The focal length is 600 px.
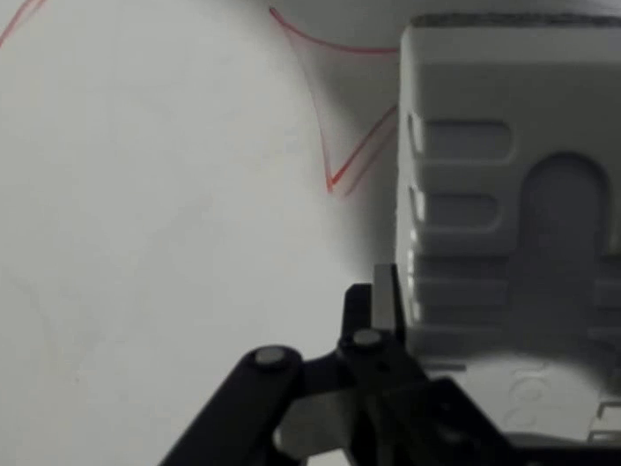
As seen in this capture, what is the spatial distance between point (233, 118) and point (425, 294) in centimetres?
13.8

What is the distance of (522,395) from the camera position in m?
0.127

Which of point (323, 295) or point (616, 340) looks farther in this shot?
point (323, 295)

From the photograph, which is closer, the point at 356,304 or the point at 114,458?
the point at 356,304

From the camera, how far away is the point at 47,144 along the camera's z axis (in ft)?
0.888

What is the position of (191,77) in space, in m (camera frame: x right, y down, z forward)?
(-0.044, -0.059, 0.235)

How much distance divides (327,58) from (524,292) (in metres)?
0.126

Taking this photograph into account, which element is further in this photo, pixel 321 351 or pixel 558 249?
pixel 321 351

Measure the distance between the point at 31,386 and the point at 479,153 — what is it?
0.301 metres

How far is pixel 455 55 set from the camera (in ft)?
0.360

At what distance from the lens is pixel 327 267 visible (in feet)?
0.809

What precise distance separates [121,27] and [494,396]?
7.58 inches

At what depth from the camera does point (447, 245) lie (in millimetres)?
115

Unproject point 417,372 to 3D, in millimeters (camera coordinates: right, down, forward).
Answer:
(20, 25, 108)

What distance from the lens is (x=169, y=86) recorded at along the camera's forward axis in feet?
0.787

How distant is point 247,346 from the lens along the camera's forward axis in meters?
0.277

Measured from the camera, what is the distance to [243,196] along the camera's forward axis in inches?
9.73

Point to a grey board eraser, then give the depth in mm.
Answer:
(564, 104), 105 mm
